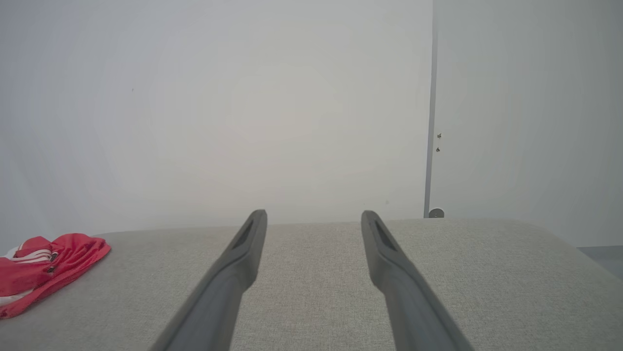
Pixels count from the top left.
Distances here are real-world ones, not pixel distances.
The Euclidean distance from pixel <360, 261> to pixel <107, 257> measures 494 millimeters.
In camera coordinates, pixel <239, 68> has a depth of 589 millimeters.
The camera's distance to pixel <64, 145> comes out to 698 millimeters.
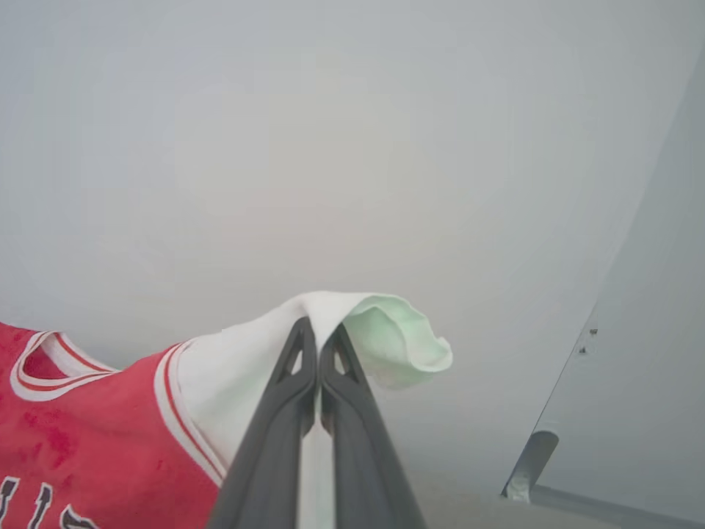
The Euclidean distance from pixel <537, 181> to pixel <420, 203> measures 123 millimeters.
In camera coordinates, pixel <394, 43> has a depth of 363 millimeters.
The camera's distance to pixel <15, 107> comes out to 438 millimeters.
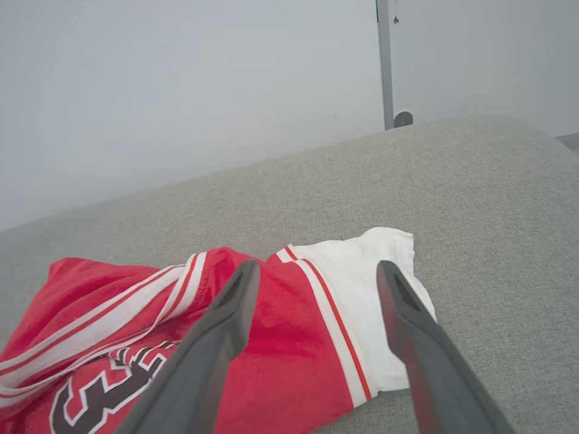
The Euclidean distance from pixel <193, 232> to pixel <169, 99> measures 333 millimeters.
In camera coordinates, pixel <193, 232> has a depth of 363 millimeters.
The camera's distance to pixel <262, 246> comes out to 316 millimeters.
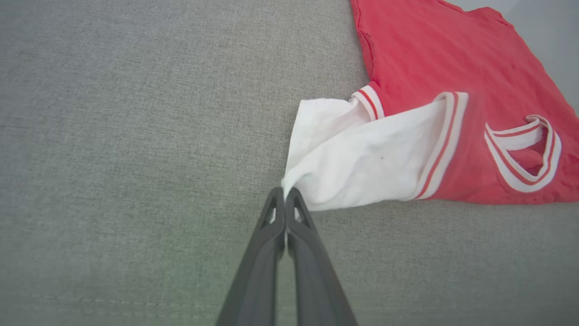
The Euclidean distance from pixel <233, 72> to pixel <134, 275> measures 143 millimeters.
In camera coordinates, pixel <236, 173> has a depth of 143 millimeters.
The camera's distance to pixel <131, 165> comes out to 134 millimeters.
